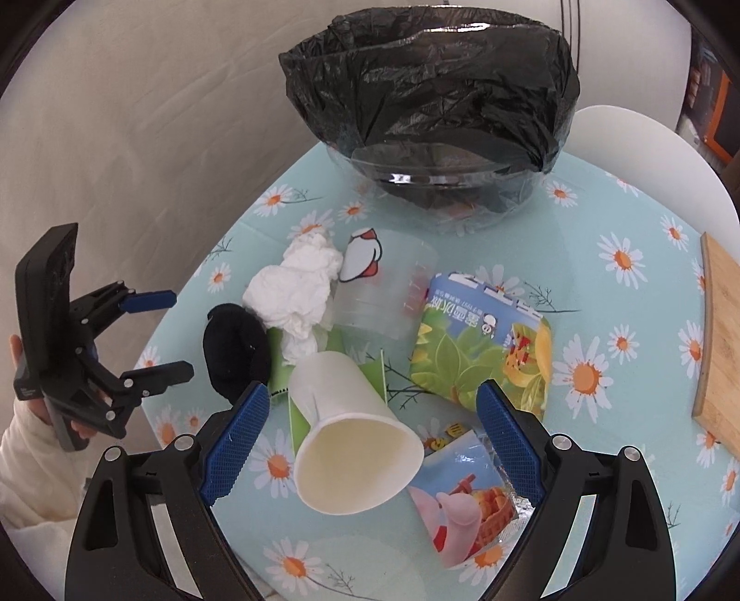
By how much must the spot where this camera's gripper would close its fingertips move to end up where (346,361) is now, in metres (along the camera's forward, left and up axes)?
(0.051, 0.016, 0.002)

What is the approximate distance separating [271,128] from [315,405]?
622 millimetres

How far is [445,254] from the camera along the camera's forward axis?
25.3cm

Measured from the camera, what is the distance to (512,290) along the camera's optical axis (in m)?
0.222

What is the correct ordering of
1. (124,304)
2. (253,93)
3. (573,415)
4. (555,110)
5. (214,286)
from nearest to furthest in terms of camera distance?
(555,110) < (573,415) < (124,304) < (214,286) < (253,93)

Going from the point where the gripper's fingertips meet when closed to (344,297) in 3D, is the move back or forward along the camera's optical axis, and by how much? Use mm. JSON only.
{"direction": "forward", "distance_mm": 62}

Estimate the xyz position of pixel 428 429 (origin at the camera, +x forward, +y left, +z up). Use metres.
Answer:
(0.194, -0.044, -0.090)

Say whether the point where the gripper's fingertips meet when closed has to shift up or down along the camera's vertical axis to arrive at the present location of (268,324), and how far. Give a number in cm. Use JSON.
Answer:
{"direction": "up", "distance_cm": 2.4}

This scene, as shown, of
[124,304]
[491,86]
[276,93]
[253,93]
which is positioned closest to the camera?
[491,86]

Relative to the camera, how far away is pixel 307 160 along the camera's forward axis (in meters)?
0.387

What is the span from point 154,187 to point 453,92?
530 mm

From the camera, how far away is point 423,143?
15.0 cm

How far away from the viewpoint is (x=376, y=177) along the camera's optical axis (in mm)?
213

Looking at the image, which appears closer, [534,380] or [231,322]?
[534,380]

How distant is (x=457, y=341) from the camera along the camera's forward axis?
0.176m

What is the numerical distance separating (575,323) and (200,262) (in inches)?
25.93

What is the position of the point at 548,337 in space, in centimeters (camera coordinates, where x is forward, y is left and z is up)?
(17.9, -13.2, -2.2)

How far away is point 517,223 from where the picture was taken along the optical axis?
9.77 inches

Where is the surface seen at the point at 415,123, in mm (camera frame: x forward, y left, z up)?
(136, -26, 104)

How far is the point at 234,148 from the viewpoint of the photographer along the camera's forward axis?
0.479 m

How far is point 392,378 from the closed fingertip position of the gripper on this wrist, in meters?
0.093

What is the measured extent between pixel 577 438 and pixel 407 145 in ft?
0.796

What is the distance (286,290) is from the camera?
18.9 cm

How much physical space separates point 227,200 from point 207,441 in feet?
1.948

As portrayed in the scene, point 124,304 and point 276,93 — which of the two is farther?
point 276,93

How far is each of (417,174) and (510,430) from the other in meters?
0.176

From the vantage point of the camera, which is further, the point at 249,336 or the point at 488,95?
the point at 249,336
